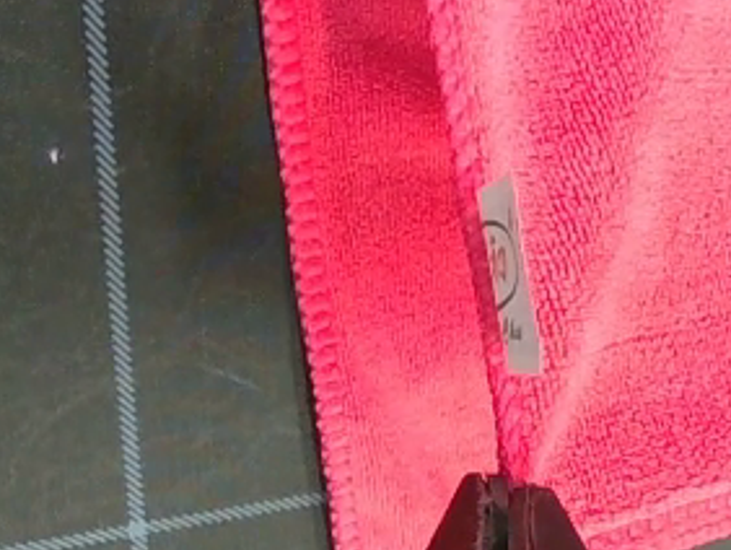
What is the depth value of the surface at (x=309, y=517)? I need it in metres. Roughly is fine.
0.22 metres
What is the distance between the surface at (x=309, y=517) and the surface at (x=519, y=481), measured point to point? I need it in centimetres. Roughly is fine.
9 centimetres
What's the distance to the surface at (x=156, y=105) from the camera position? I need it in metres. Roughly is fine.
0.19 metres
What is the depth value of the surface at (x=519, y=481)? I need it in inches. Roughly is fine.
6 inches
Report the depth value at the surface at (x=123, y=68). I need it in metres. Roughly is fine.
0.18 metres
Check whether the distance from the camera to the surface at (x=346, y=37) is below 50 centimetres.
Yes
